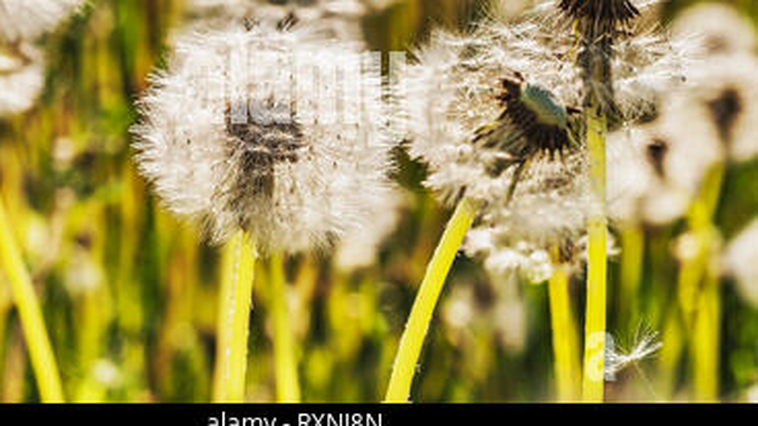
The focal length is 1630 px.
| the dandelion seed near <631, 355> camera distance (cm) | 27.9 |
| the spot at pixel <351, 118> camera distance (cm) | 27.9 |
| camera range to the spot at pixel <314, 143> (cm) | 27.6 |
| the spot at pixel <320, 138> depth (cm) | 27.6 |
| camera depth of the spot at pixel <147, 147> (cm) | 28.1 |
